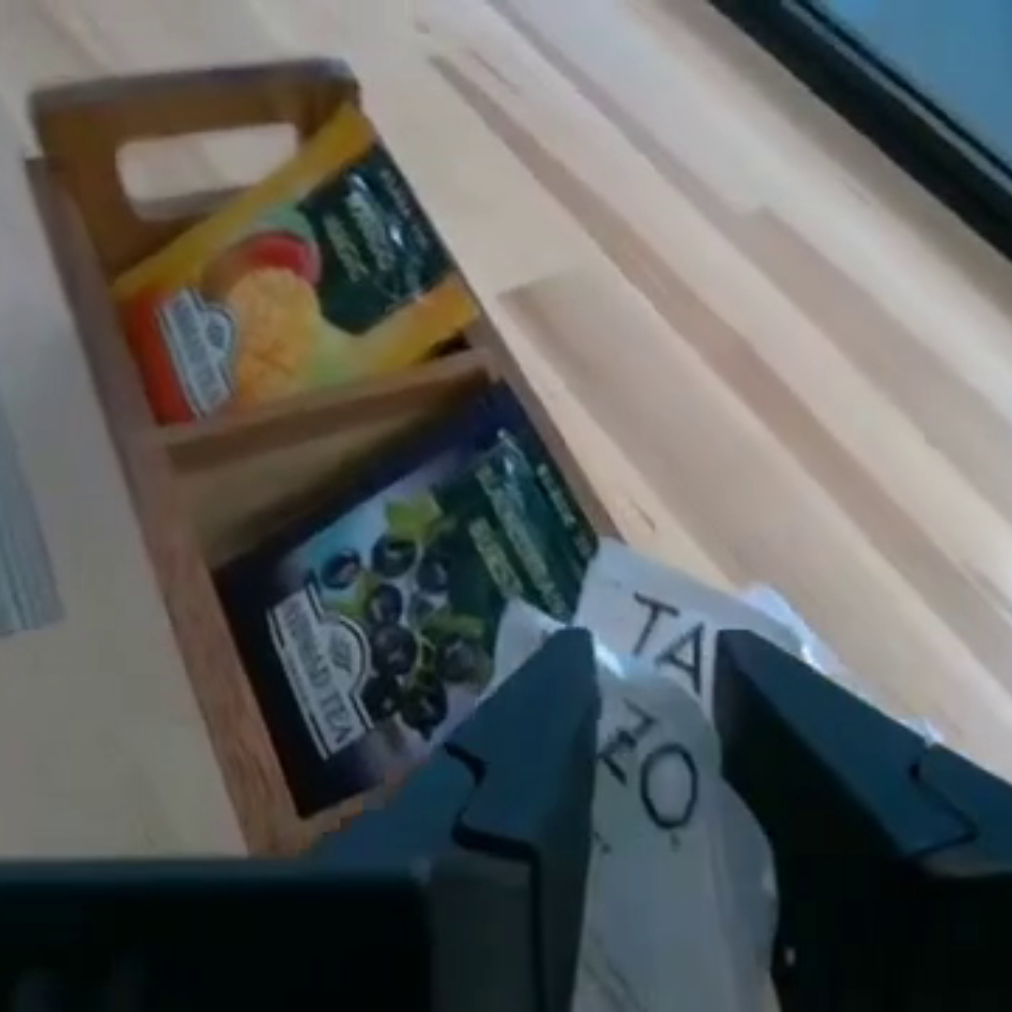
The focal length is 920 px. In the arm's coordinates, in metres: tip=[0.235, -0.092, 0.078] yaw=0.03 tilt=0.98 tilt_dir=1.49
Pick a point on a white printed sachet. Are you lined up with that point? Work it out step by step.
White printed sachet: pixel (664, 737)
Where the gripper would land, going straight down: (671, 662)
Error right in the image ≈ -0.002 m
Error up in the image ≈ -0.012 m
Image right, in the arm's axes = (cos(yaw), sin(yaw)) = (cos(0.03), sin(0.03)) = (1.000, 0.030)
Image up, in the arm's axes = (-sin(yaw), cos(yaw)) = (-0.030, 1.000)
Move = error right × image right + error up × image up = -0.002 × (1.000, 0.030) + (-0.012) × (-0.030, 1.000) = (-0.002, -0.012) m
Target = tip + move = (0.235, -0.092) + (-0.002, -0.012) = (0.233, -0.104) m
Distance to move = √((-0.002)² + (-0.012)²) = 0.012 m
Lined up (within 0.02 m)? 0.012 < 0.02, so yes
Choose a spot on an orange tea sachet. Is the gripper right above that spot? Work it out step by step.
Orange tea sachet: pixel (271, 282)
Where the gripper would land, going straight down: (671, 662)
Error right in the image ≈ -0.073 m
Error up in the image ≈ 0.108 m
Image right, in the arm's axes = (cos(yaw), sin(yaw)) = (cos(0.03), sin(0.03)) = (1.000, 0.030)
Image up, in the arm's axes = (-sin(yaw), cos(yaw)) = (-0.030, 1.000)
Move = error right × image right + error up × image up = -0.073 × (1.000, 0.030) + 0.108 × (-0.030, 1.000) = (-0.076, 0.106) m
Target = tip + move = (0.235, -0.092) + (-0.076, 0.106) = (0.159, 0.014) m
Distance to move = √((-0.076)² + 0.106²) = 0.130 m
Lined up (within 0.02 m)? 0.130 ≥ 0.02, so no
